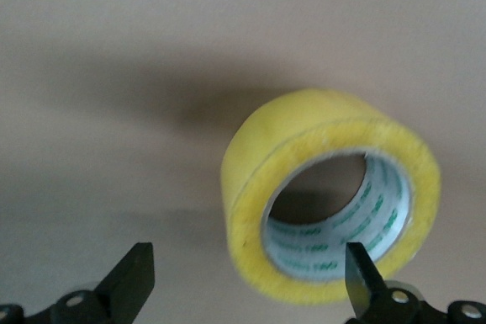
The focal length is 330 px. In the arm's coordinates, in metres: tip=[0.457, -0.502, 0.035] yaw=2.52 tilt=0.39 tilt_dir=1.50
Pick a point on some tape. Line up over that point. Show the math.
Tape: pixel (293, 262)
Going straight down, the gripper lands at: (250, 250)
Gap right in the picture ≈ 0.024 m
Gap up in the picture ≈ -0.015 m
Picture right, in the arm's axes = (cos(yaw), sin(yaw)) = (cos(2.52), sin(2.52)) = (-0.813, 0.582)
Picture up, in the arm's axes = (-sin(yaw), cos(yaw)) = (-0.582, -0.813)
Move = gap right × picture right + gap up × picture up = 0.024 × (-0.813, 0.582) + (-0.015) × (-0.582, -0.813) = (-0.011, 0.026) m
Goal = tip + move = (0.457, -0.502) + (-0.011, 0.026) = (0.446, -0.476) m
Distance to move = √((-0.011)² + 0.026²) = 0.028 m
Lined up before moving (within 0.02 m)? 0.028 ≥ 0.02, so no
